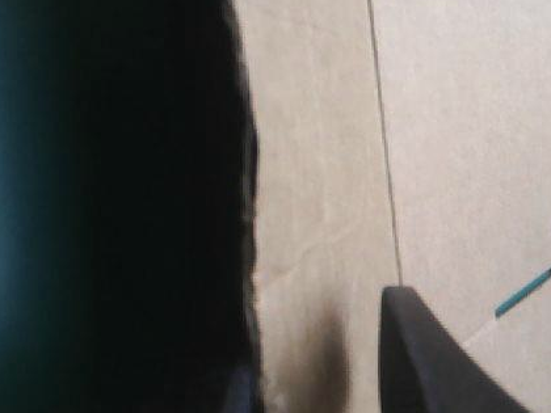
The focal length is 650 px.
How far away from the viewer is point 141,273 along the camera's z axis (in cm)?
11.3

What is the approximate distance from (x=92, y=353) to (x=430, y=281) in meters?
0.106

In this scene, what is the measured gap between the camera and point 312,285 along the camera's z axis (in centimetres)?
13.7

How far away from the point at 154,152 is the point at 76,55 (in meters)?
0.020

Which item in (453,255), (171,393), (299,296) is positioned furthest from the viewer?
(453,255)

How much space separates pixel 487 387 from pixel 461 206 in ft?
0.405

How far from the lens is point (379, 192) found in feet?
0.536

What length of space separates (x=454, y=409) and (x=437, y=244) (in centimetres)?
11.6

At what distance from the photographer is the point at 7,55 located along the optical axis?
0.336ft

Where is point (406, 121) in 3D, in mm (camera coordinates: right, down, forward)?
(36, -24, 176)

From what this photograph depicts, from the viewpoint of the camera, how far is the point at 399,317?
10.2 cm

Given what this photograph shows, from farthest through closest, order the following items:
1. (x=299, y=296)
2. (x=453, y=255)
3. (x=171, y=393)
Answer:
(x=453, y=255), (x=299, y=296), (x=171, y=393)

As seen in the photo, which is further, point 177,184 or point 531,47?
point 531,47

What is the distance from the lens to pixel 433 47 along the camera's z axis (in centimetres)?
18.9

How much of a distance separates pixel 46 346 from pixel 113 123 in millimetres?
37

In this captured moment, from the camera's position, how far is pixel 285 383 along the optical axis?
126mm

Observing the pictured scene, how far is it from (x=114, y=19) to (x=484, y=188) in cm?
14.3

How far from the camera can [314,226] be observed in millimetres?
139

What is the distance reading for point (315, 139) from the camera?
0.141 m

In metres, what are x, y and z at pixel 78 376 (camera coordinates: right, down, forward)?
(-0.031, 0.027, 0.109)

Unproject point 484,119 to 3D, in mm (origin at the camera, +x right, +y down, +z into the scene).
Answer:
(71, -29, 213)

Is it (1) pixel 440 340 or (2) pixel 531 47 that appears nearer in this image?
(1) pixel 440 340

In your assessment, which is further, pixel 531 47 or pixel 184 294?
pixel 531 47
